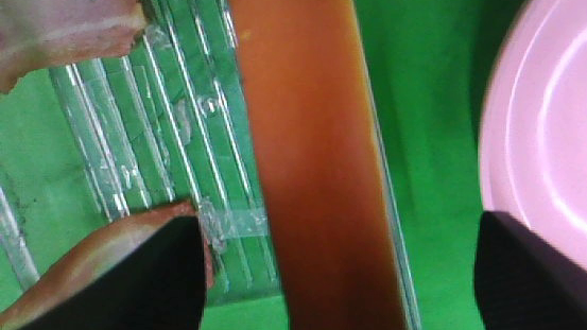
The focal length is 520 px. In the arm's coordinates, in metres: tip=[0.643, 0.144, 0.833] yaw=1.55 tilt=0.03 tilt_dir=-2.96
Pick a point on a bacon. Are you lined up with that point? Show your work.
Bacon: at (69, 1)
Spot straight below the gripper: (335, 111)
Error right in the picture ≈ -0.103 m
Error up in the picture ≈ 0.042 m
Picture right, in the arm's axes = (cos(yaw), sin(yaw)) = (cos(1.55), sin(1.55)) = (0.021, 1.000)
Picture up, in the arm's axes = (-sin(yaw), cos(yaw)) = (-1.000, 0.021)
Move = error right × picture right + error up × picture up = -0.103 × (0.021, 1.000) + 0.042 × (-1.000, 0.021) = (-0.044, -0.102) m
Goal = tip + move = (0.643, 0.144) + (-0.044, -0.102) = (0.599, 0.042) m
Length of the move = √((-0.044)² + (-0.102)²) = 0.111 m
Lined up (within 0.02 m)? 0.111 ≥ 0.02, so no
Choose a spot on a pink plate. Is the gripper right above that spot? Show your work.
Pink plate: at (579, 152)
Spot straight below the gripper: (335, 111)
Error right in the picture ≈ 0.098 m
Error up in the picture ≈ -0.012 m
Picture right, in the arm's axes = (cos(yaw), sin(yaw)) = (cos(1.55), sin(1.55)) = (0.021, 1.000)
Picture up, in the arm's axes = (-sin(yaw), cos(yaw)) = (-1.000, 0.021)
Move = error right × picture right + error up × picture up = 0.098 × (0.021, 1.000) + (-0.012) × (-1.000, 0.021) = (0.014, 0.098) m
Goal = tip + move = (0.643, 0.144) + (0.014, 0.098) = (0.657, 0.242) m
Length of the move = √(0.014² + 0.098²) = 0.099 m
Lined up (within 0.02 m)? 0.099 ≥ 0.02, so no
